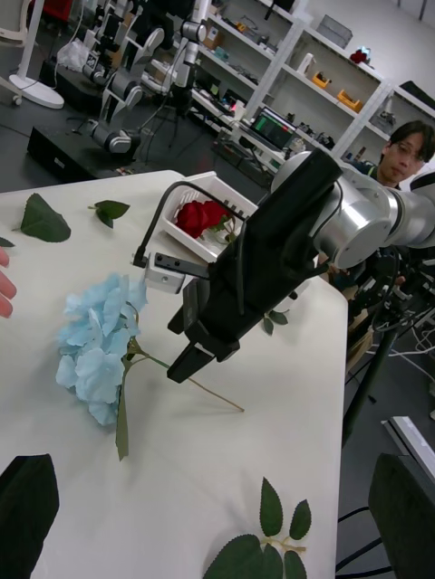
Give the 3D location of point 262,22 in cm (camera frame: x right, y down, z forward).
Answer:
(68.7, -394.1, 515.8)

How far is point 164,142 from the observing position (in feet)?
13.874

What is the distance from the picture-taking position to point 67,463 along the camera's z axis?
1.148 ft

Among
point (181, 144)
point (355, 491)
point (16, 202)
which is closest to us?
point (16, 202)

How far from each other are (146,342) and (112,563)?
0.911 ft

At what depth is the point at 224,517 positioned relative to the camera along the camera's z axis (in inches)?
15.46

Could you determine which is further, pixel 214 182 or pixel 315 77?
pixel 315 77

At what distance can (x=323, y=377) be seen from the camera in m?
0.717

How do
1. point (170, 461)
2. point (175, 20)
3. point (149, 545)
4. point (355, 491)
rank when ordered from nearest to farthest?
1. point (149, 545)
2. point (170, 461)
3. point (355, 491)
4. point (175, 20)

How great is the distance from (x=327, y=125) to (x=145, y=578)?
19.396 ft

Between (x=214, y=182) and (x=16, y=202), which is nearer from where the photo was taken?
(x=16, y=202)

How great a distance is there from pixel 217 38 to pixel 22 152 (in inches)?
177.97

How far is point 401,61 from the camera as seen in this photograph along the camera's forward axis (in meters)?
4.562

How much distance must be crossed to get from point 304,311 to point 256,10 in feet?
19.512

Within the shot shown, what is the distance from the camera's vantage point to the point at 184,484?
397 mm

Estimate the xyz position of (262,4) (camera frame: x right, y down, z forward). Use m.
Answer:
(0.677, -4.148, 5.084)

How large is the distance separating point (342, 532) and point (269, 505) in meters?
1.421

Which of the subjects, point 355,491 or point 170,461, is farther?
point 355,491

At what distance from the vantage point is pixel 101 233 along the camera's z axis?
2.259ft

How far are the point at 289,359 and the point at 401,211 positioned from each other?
0.394 m

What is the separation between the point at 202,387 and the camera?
523 millimetres

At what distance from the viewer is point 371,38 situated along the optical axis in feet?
15.136

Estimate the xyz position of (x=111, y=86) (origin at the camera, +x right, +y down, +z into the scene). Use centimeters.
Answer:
(-67.3, -131.5, 227.1)
